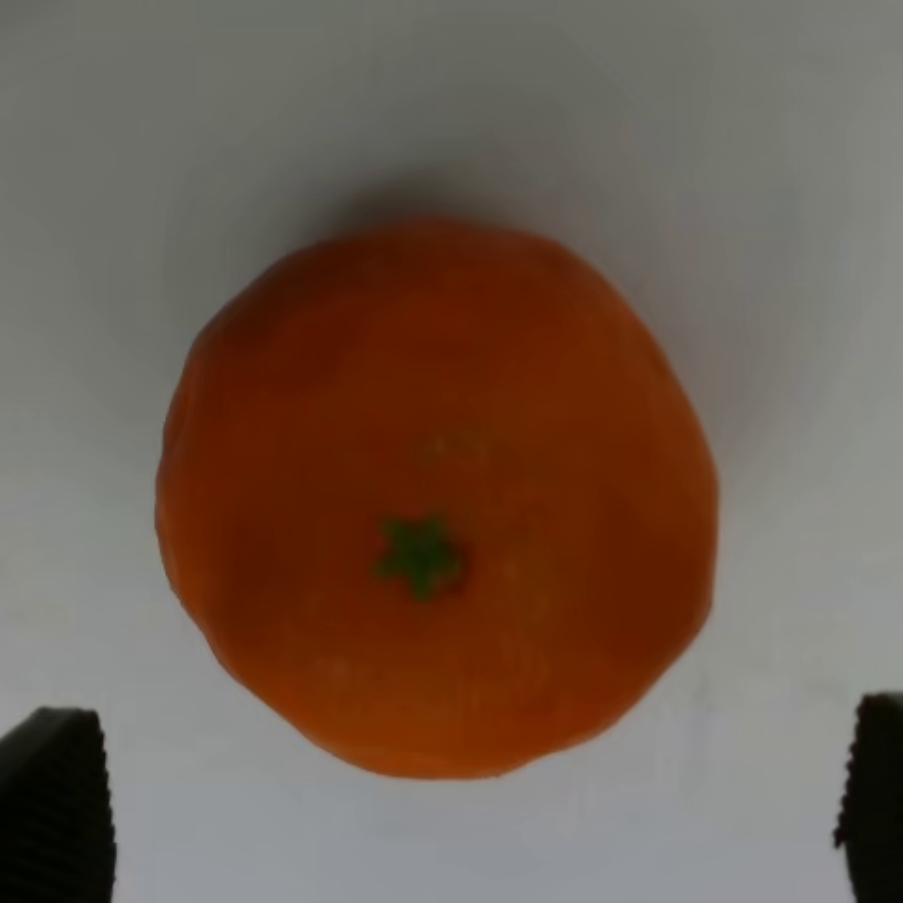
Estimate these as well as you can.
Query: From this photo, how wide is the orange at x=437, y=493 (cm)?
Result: 6.7
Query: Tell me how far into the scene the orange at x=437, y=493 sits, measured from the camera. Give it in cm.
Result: 12.8
